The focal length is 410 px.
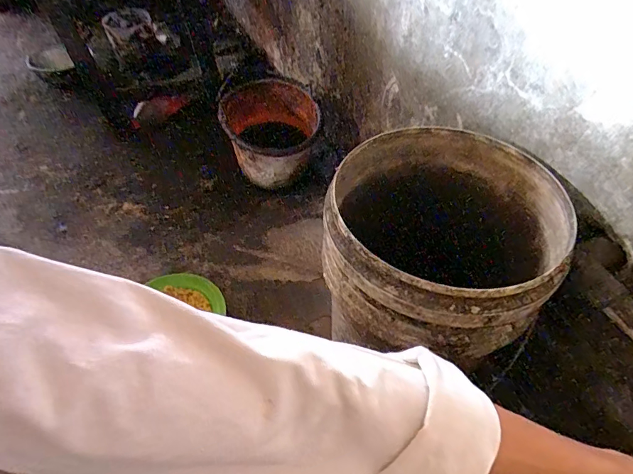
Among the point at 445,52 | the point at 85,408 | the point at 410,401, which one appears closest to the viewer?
the point at 85,408

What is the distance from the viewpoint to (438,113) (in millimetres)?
762

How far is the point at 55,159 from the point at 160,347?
48.44 inches

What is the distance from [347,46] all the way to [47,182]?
91.3 cm

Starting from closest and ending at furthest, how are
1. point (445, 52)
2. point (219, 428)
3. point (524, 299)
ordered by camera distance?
point (219, 428), point (524, 299), point (445, 52)

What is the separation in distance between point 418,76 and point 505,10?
0.809 ft

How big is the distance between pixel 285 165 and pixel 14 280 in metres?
0.907

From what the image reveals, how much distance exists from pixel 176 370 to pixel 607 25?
0.555m

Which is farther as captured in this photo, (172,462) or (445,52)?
(445,52)

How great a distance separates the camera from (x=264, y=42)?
150.2 centimetres

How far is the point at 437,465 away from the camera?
0.833 ft

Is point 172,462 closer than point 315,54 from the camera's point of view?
Yes

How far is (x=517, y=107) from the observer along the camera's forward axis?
0.593 metres

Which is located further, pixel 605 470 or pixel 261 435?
pixel 605 470

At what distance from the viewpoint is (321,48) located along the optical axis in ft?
3.789

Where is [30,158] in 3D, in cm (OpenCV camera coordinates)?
(-82.9, -22.8, 117.9)

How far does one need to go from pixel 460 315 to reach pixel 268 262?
61.0 cm

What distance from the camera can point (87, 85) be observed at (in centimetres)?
144.5

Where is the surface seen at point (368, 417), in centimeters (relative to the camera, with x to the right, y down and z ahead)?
(3.2, 11.1, 25.0)

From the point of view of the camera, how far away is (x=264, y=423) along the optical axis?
224 mm

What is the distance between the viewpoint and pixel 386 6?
81.4 cm

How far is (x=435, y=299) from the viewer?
43.6 cm

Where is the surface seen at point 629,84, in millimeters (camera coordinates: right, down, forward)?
(348, -169, 452)
